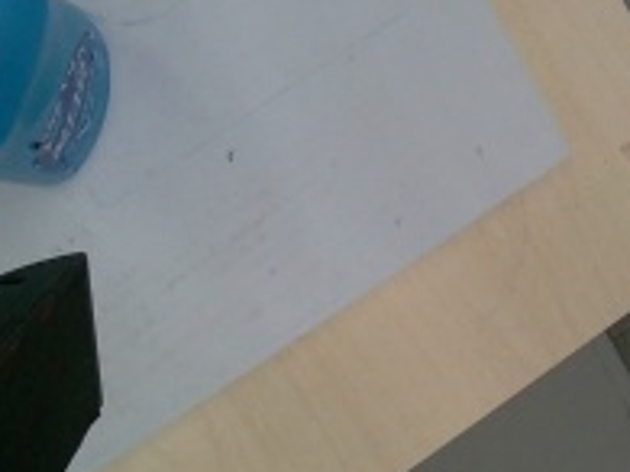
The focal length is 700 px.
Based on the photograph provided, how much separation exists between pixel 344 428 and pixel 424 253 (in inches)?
4.75

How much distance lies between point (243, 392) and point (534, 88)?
0.843 feet

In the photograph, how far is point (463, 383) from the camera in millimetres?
448

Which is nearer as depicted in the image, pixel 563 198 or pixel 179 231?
pixel 179 231

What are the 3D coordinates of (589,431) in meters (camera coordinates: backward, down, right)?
(-1.170, 0.331, 0.464)

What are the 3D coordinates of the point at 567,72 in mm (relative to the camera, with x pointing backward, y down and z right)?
(-448, -105, 162)

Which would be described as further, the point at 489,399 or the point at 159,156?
the point at 489,399

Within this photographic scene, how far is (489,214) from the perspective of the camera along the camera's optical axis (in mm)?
444

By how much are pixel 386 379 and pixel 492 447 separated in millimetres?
794

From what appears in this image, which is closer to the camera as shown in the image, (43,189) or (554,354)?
(43,189)

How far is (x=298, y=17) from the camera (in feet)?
1.327

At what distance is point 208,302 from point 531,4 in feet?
0.894

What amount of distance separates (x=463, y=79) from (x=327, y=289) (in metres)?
0.150

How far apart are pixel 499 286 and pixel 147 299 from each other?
0.218 meters

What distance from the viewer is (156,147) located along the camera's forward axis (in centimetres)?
39.8

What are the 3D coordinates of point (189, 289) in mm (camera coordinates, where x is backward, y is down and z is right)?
(-405, 31, -72)

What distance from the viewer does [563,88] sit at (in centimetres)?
44.8

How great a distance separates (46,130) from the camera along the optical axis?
0.289m

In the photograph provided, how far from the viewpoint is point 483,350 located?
449 mm

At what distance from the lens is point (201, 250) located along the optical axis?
1.327ft

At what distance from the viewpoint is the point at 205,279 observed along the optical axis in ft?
1.331
